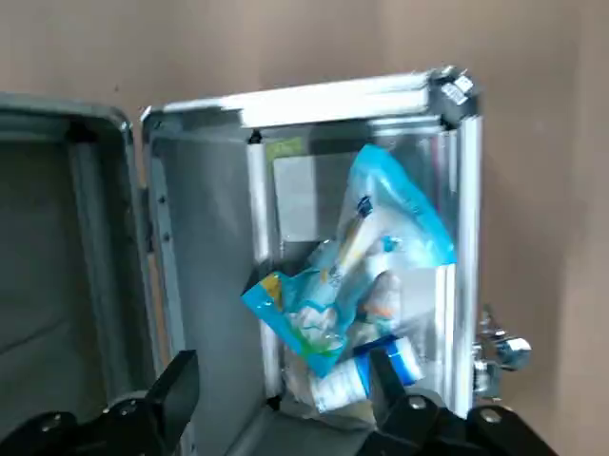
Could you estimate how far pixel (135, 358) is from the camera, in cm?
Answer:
20.9
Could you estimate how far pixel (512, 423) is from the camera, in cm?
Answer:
9.1
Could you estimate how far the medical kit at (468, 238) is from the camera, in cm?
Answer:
14.4
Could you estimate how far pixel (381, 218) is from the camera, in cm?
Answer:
23.7
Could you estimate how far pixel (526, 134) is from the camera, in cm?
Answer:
23.4
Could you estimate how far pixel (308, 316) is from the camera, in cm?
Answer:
25.5
